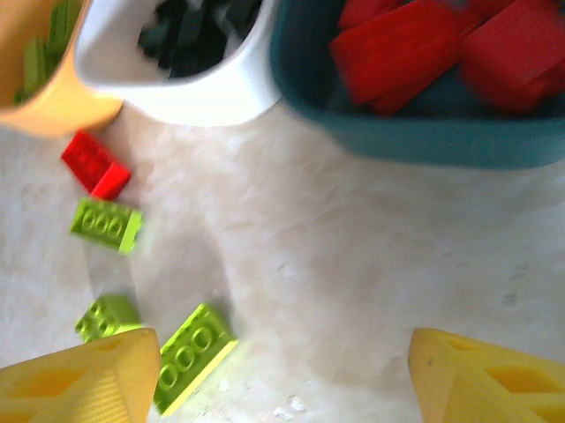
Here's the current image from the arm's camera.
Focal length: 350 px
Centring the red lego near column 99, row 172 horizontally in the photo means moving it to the right.
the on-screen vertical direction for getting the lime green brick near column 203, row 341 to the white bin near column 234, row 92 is up
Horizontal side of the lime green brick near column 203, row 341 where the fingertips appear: right
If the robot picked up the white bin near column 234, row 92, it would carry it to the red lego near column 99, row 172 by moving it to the left in the frame.
